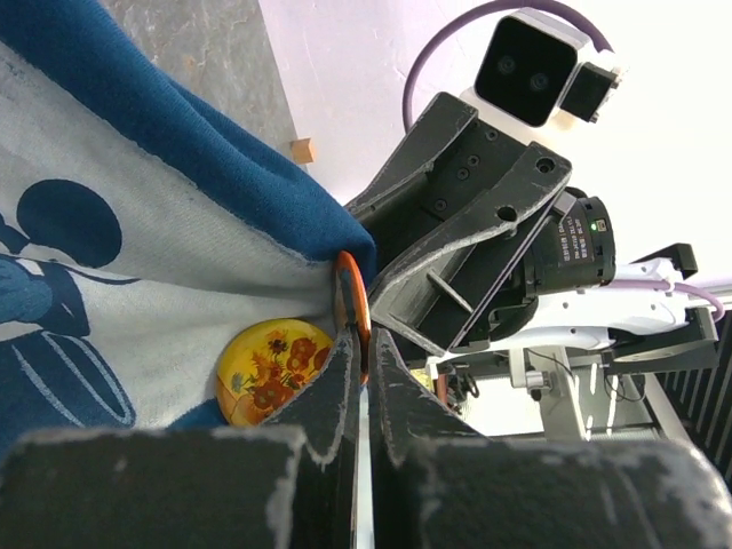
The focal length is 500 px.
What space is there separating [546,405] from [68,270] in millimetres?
1084

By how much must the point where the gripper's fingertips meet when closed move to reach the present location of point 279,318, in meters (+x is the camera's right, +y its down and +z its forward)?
(-0.031, -0.004, 0.026)

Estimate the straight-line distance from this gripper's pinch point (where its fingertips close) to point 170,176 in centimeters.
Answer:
8.5

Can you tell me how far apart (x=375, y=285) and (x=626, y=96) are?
66.9 centimetres

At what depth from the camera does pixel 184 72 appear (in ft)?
1.297

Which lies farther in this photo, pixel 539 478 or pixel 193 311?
pixel 193 311

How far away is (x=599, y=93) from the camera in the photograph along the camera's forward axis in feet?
0.743

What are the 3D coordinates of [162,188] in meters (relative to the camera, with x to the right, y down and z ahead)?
(-0.068, -0.029, 0.167)

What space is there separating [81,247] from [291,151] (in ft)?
1.665

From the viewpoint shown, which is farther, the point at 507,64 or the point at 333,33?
the point at 333,33

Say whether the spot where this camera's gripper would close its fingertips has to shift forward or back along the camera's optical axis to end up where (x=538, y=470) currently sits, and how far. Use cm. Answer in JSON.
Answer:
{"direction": "back", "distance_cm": 11.8}

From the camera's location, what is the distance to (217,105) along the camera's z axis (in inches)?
17.74

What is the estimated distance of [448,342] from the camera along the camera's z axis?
0.213 meters

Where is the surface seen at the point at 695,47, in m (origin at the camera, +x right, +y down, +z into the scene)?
(0.428, -0.294, 0.629)

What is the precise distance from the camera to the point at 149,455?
0.032m

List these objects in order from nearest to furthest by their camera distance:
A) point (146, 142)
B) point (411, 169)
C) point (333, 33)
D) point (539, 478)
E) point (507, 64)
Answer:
point (539, 478), point (146, 142), point (411, 169), point (507, 64), point (333, 33)

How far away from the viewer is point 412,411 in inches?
3.28

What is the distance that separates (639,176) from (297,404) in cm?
79.6

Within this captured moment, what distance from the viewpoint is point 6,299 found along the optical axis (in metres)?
0.164

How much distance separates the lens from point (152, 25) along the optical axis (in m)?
0.356

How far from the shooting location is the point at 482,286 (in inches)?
8.44

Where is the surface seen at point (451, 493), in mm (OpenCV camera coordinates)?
(5, 14, 31)

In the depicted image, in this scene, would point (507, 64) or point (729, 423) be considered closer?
point (507, 64)

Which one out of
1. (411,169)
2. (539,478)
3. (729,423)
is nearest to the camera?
(539,478)

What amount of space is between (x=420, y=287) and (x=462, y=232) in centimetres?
2.6

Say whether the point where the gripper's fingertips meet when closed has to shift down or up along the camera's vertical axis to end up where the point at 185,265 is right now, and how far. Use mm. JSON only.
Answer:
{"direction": "up", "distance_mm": 22}

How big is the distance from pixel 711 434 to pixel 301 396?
451.6 cm
